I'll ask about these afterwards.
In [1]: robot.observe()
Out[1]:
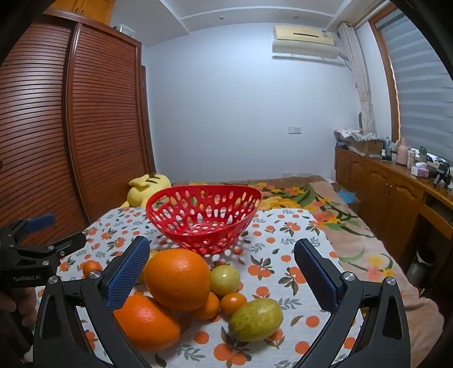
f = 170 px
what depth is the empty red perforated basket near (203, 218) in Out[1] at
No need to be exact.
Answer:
18 in.
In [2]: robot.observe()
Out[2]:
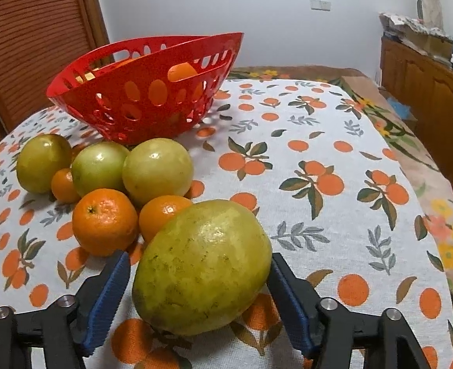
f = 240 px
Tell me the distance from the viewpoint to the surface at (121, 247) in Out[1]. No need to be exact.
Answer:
14 in.
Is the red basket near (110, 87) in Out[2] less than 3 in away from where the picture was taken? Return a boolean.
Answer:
False
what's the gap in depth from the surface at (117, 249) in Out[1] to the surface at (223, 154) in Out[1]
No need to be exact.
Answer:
75 in.
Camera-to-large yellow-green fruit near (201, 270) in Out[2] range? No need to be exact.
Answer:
3 in.
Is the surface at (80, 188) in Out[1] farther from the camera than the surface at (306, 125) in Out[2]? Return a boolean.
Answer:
True
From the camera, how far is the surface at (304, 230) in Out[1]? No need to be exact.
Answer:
15 in.
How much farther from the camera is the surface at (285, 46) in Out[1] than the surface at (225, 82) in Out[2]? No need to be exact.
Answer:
42 in.
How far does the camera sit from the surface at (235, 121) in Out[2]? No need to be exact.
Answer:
11 in.
